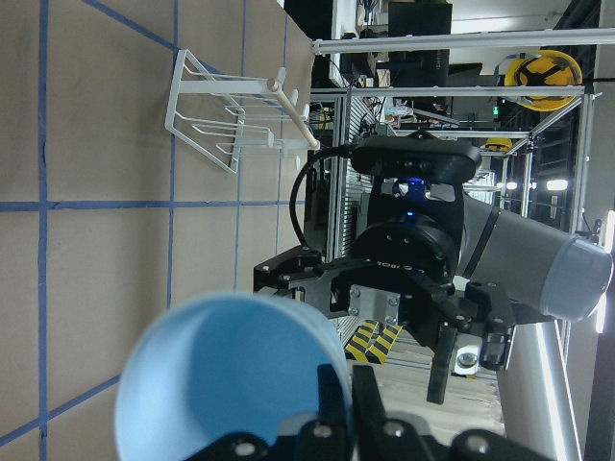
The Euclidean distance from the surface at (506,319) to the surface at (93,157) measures 49.9 cm.
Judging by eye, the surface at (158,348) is 17.0 cm from the camera.
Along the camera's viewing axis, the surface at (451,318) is 22.7 cm out.
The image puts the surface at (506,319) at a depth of 22.6 cm.
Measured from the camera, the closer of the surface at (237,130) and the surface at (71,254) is the surface at (71,254).
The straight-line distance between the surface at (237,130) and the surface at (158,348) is 76.7 cm.
